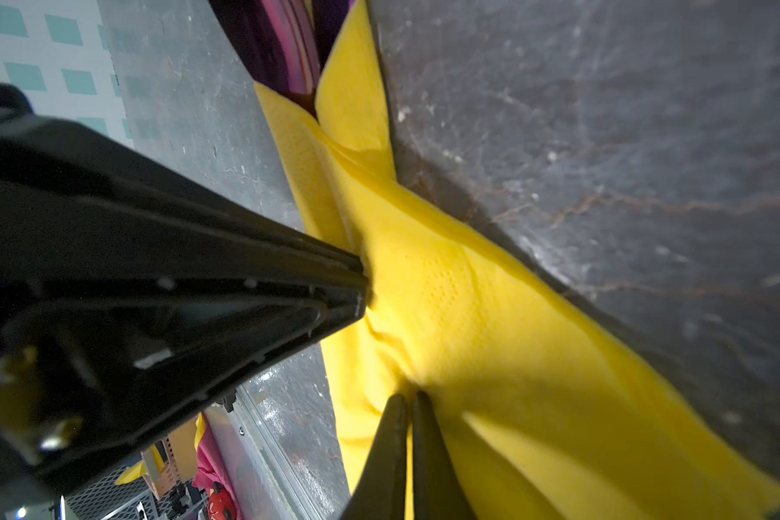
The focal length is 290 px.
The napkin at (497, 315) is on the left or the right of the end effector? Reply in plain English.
The side of the gripper that the napkin at (497, 315) is on is the right.
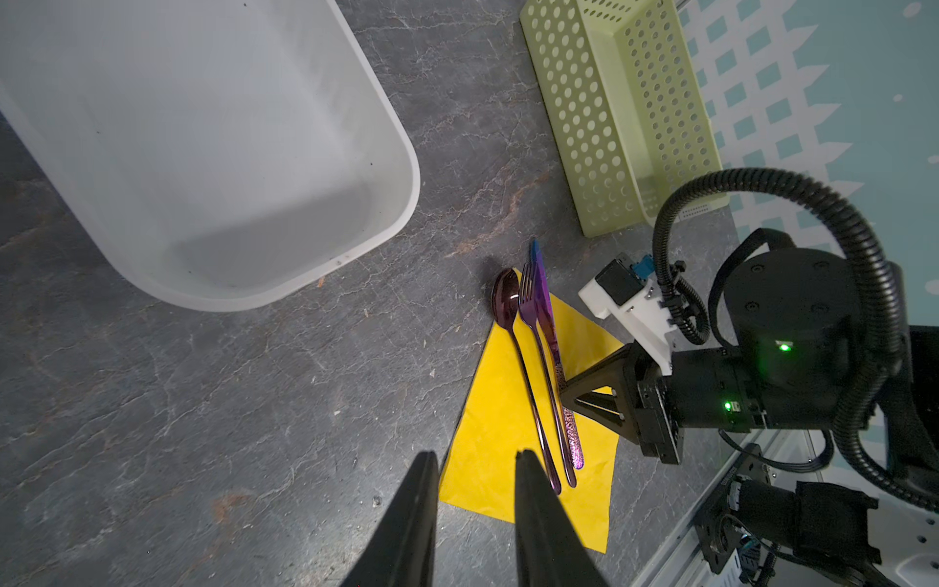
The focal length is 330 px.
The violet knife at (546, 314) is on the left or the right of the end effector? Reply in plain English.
The side of the gripper that the violet knife at (546, 314) is on is the right.
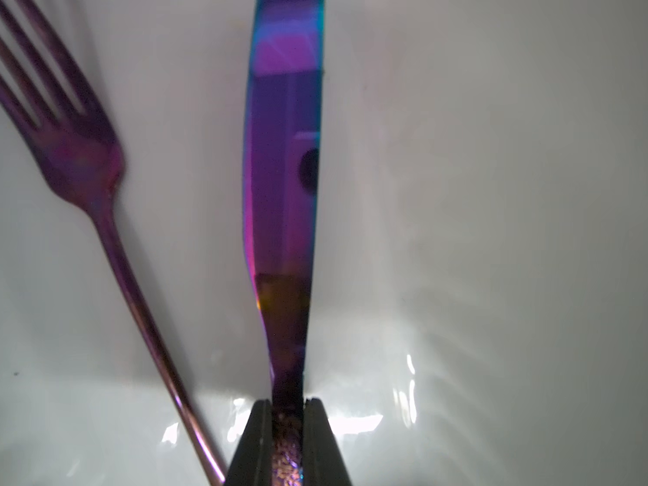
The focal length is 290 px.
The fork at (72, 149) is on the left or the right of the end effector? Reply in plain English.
The side of the gripper that the fork at (72, 149) is on is the left.
